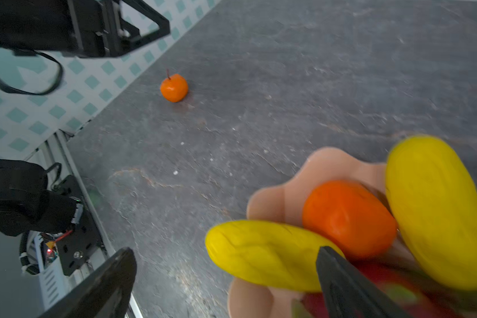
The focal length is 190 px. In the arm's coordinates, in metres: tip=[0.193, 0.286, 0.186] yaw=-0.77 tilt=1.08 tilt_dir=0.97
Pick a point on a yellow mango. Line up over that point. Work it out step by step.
Yellow mango: at (265, 252)
Where the gripper would land: (254, 271)
Gap right in the image: about 0.012 m
Gap up in the image: about 0.012 m
Image right, in the arm's axes = (cos(yaw), sin(yaw)) = (cos(-0.77), sin(-0.77)) = (0.718, -0.696)
Image up, in the arm's axes = (-sin(yaw), cos(yaw)) = (0.696, 0.718)
Move = gap right * image right + gap up * image up = 0.012 * (0.718, -0.696) + 0.012 * (0.696, 0.718) = (0.017, 0.000) m
New position = tip + move = (0.193, 0.286) + (0.017, 0.000) = (0.210, 0.286) m
Distance to move = sqrt(0.017^2 + 0.000^2) = 0.017 m
Lined up to begin with (within 0.02 m)? 0.017 < 0.02, so yes
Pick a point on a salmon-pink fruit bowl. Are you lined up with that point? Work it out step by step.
Salmon-pink fruit bowl: at (260, 310)
Where the gripper would land: (254, 271)
Gap right in the image: about -0.005 m, ignoring height (the point only appears right of the landing spot because of the viewpoint)
Gap up in the image: about -0.029 m
Image right, in the arm's axes = (cos(yaw), sin(yaw)) = (cos(-0.77), sin(-0.77)) = (0.718, -0.696)
Image up, in the arm's axes = (-sin(yaw), cos(yaw)) = (0.696, 0.718)
Move = gap right * image right + gap up * image up = -0.005 * (0.718, -0.696) + (-0.029) * (0.696, 0.718) = (-0.024, -0.017) m
New position = tip + move = (0.193, 0.286) + (-0.024, -0.017) = (0.169, 0.269) m
Distance to move = sqrt((-0.024)^2 + (-0.017)^2) = 0.029 m
Lined up (within 0.02 m)? 0.029 >= 0.02, so no
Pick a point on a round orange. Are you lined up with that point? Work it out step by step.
Round orange: at (345, 214)
Where the gripper would land: (254, 271)
Gap right in the image: about 0.085 m
Gap up in the image: about 0.039 m
Image right, in the arm's axes = (cos(yaw), sin(yaw)) = (cos(-0.77), sin(-0.77)) = (0.718, -0.696)
Image up, in the arm's axes = (-sin(yaw), cos(yaw)) = (0.696, 0.718)
Move = gap right * image right + gap up * image up = 0.085 * (0.718, -0.696) + 0.039 * (0.696, 0.718) = (0.088, -0.031) m
New position = tip + move = (0.193, 0.286) + (0.088, -0.031) = (0.281, 0.255) m
Distance to move = sqrt(0.088^2 + (-0.031)^2) = 0.093 m
Lined up (within 0.02 m)? 0.093 >= 0.02, so no
